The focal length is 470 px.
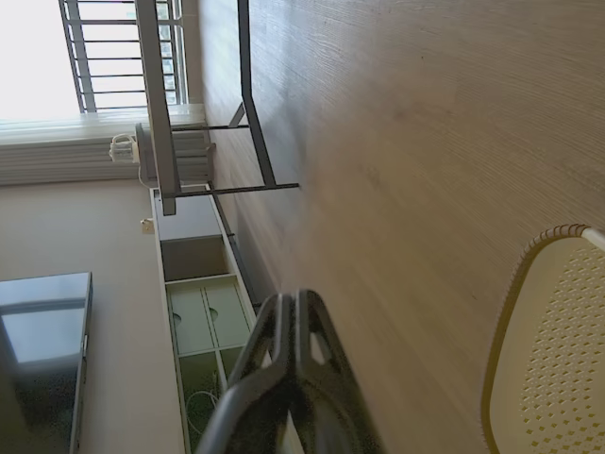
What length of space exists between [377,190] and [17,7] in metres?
3.18

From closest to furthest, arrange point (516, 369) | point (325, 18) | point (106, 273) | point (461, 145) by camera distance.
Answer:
1. point (516, 369)
2. point (461, 145)
3. point (325, 18)
4. point (106, 273)

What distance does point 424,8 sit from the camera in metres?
0.81

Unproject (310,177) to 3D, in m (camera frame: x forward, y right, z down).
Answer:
(1.476, 0.029, -0.154)

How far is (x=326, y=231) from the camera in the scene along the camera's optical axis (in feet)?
4.61

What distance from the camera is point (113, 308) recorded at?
2347 mm

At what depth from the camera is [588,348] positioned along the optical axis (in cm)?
46.1

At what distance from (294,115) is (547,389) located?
126.4 centimetres

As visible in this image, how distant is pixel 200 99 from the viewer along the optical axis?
3645mm

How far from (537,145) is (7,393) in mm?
2008

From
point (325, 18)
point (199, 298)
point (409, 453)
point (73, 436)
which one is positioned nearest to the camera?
point (409, 453)

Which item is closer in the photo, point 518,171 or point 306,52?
point 518,171

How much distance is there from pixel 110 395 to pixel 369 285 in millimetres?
1340

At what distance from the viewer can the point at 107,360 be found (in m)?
2.06

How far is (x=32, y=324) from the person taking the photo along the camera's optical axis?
209.7 cm

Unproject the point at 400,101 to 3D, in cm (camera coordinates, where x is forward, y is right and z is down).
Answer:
(91.7, 19.2, -24.4)

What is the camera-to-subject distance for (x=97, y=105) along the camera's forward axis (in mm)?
3513

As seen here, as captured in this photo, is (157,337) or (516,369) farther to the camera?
(157,337)

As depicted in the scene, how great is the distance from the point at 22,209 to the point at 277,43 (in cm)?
235.5

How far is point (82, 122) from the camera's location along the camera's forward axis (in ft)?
11.31

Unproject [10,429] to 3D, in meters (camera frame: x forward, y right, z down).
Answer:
(1.640, -1.052, 0.735)

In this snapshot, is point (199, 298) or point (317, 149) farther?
point (199, 298)

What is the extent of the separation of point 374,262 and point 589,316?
67.8cm
